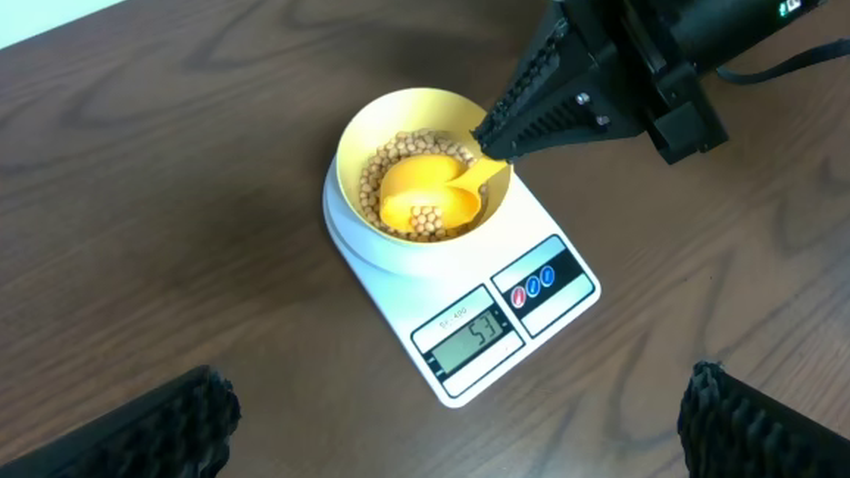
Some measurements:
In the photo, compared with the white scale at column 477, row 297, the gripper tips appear lower.
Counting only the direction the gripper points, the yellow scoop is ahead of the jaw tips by 19.6 cm.
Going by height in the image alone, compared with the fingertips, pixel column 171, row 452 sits lower.
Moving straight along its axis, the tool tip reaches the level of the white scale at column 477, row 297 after 22.6 cm.
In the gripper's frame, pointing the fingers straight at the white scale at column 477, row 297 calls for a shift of 1.1 cm right and 12.9 cm down.
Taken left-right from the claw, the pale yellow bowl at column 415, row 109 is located 3.4 cm left.
